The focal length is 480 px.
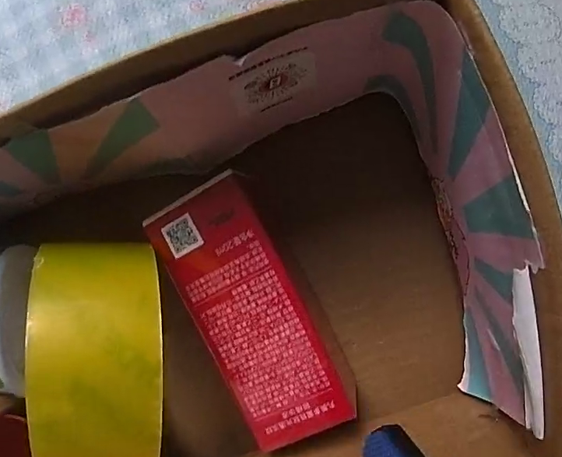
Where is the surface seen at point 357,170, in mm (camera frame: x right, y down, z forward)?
(34, -25, 206)

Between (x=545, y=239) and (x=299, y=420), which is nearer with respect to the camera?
(x=545, y=239)

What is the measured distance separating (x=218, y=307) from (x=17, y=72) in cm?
16.4

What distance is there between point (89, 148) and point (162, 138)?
2.5 cm

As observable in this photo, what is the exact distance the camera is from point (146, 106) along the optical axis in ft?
0.432

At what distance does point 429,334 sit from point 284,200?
88 mm

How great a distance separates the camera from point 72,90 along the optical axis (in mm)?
118

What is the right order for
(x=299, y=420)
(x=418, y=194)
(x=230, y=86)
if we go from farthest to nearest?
(x=418, y=194) → (x=299, y=420) → (x=230, y=86)

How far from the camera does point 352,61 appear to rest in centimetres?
15.7

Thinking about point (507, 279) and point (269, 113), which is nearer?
point (507, 279)

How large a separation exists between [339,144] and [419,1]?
9.0 cm

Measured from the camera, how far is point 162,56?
0.118 m

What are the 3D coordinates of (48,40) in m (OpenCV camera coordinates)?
(-0.113, -0.102, 0.213)

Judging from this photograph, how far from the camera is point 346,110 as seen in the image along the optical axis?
0.205m

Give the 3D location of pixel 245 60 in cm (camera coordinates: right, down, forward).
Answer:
(-0.8, -4.7, 12.8)

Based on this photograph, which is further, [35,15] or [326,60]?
[35,15]

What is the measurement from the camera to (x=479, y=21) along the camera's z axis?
112 millimetres

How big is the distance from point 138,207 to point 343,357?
111 mm

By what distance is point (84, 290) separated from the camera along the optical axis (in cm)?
14.0

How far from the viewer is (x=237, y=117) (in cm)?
16.7

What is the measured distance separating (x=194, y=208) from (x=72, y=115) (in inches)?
2.42

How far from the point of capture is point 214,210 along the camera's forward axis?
173 millimetres

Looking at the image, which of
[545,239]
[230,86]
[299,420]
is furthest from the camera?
[299,420]
